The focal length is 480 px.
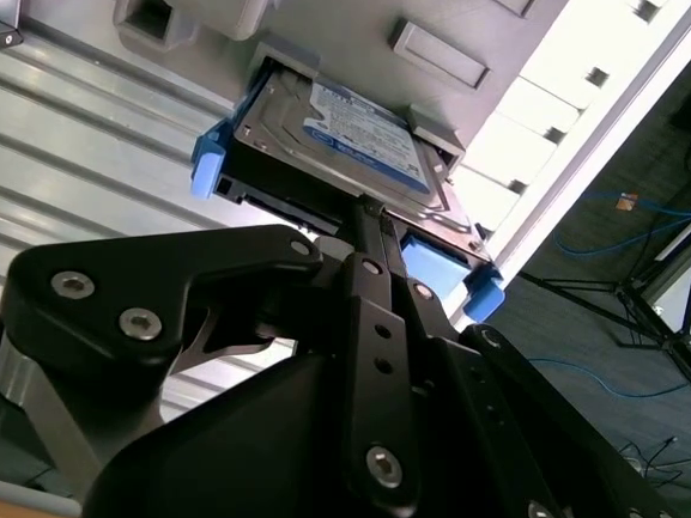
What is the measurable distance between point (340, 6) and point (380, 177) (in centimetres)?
13.5

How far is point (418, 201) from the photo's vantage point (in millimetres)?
183

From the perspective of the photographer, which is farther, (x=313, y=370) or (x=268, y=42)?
(x=268, y=42)

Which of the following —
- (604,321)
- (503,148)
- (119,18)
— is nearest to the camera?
(119,18)

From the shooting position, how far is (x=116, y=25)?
0.230 m

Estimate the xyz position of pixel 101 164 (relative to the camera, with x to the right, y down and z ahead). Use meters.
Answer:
(-0.165, -0.064, 0.315)

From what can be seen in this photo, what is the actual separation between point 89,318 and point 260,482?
3.5cm

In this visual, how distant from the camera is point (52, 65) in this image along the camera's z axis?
0.923 feet

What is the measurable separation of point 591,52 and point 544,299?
1.223m

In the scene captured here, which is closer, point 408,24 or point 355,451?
point 355,451

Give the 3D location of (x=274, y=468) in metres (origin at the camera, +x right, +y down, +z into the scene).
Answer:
(-0.010, 0.029, 0.064)

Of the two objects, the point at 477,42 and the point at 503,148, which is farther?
the point at 503,148

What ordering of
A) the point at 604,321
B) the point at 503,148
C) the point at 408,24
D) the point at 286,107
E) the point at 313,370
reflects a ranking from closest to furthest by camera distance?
the point at 313,370
the point at 286,107
the point at 408,24
the point at 503,148
the point at 604,321

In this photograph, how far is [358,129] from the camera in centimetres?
21.7

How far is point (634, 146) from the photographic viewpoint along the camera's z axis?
3.780 feet

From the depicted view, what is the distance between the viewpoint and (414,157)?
228mm

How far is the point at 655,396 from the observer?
159.6cm

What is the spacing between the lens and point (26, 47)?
276 mm

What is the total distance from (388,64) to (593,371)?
1556 mm

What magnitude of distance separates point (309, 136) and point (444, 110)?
14.1cm

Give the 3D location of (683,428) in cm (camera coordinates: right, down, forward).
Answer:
(119.0, 60.0, 168.3)

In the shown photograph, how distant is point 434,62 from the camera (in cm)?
27.0

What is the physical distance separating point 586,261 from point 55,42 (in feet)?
4.424
